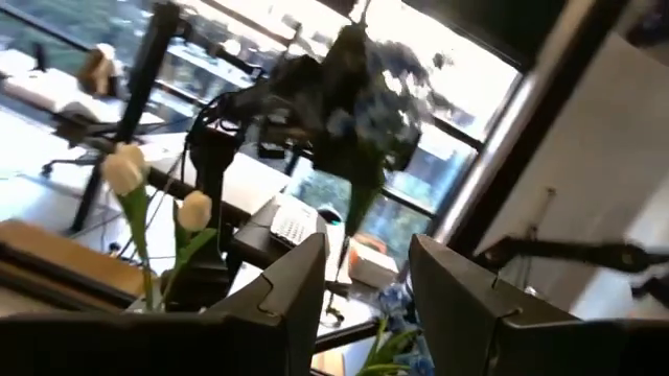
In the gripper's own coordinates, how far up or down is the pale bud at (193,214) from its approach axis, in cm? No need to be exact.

down: 9 cm

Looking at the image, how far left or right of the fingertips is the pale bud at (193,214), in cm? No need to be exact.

left: 17 cm

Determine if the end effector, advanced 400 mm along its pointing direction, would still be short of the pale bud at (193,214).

no

